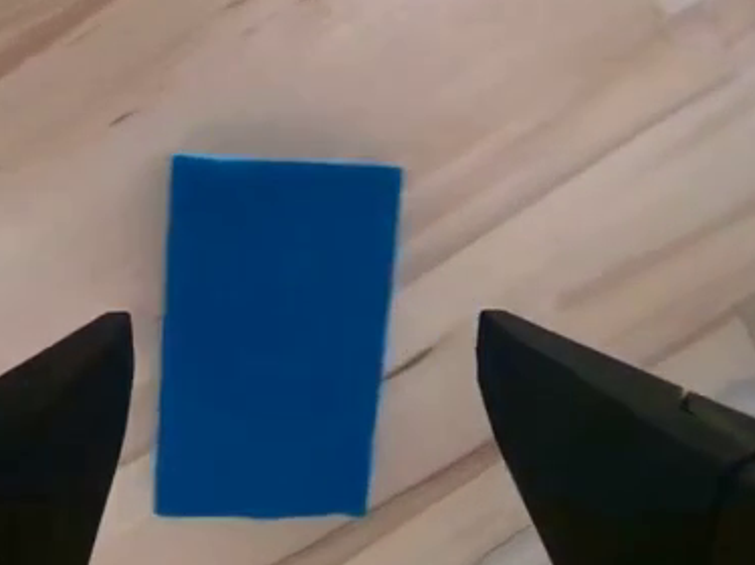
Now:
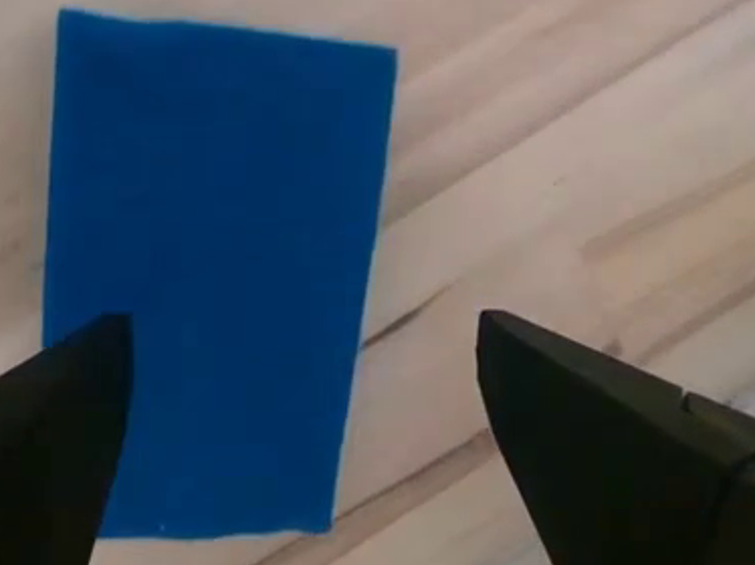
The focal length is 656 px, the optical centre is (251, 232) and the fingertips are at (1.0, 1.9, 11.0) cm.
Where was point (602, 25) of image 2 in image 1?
[562, 134]
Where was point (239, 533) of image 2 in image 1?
[296, 516]
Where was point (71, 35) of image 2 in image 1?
[181, 172]
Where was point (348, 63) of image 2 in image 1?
[365, 179]
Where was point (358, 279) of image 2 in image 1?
[381, 329]
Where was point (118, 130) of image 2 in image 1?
[211, 235]
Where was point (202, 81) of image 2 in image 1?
[269, 201]
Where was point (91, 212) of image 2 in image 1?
[193, 290]
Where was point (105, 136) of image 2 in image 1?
[203, 240]
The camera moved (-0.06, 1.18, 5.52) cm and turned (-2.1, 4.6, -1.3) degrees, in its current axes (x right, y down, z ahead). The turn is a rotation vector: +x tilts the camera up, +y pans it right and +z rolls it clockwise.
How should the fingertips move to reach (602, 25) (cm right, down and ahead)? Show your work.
Match in image 1: (562, 134)
Lens distortion: small
Without the rotation = (562, 134) rotated by (2.1, -4.6, 1.3) degrees = (504, 119)
Parallax in x = 504 - 602 = -98 px
Pixels from centre = 504 - 251 = 253 px
Depth = (focal length * move right - pixels from centre * move ahead) / parallax = (656 * (-0.06) - 253 * 5.52) / (-98) = (-39.36 - 1396.56) / (-98) = -1435.92 / (-98) = 14.7 cm
Right of the camera = (x - centre x) * depth / focal length = (602 - 251) * 14.7 / 656 = 7.9 cm
Down from the camera = (y - centre y) * depth / focal length = (25 - 232) * 14.7 / 656 = -4.6 cm
Offset = (right, down, depth) - fingertips = (7.9, -4.6, 14.7) - (1.0, 1.9, 11.0) = (6.9, -6.5, 3.7) cm
Would the fingertips close on that exact spot? no
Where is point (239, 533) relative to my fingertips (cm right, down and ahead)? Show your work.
Match in image 1: (296, 516)
Lens distortion: small
Without the rotation = (296, 516) rotated by (2.1, -4.6, 1.3) degrees = (237, 488)
Parallax in y = 488 - 533 = -45 px
Pixels from centre = 488 - 232 = 256 px
Depth = (focal length * move down - pixels from centre * move ahead) / parallax = (656 * 1.18 - 256 * 5.52) / (-45) = (774.08 - 1413.12) / (-45) = -639.04 / (-45) = 14.2 cm
Right of the camera = (x - centre x) * depth / focal length = (239 - 251) * 14.2 / 656 = -0.3 cm
Down from the camera = (y - centre y) * depth / focal length = (533 - 232) * 14.2 / 656 = 6.5 cm
Offset = (right, down, depth) - fingertips = (-0.3, 6.5, 14.2) - (1.0, 1.9, 11.0) = (-1.3, 4.6, 3.2) cm
Would the fingertips close on that exact spot? no
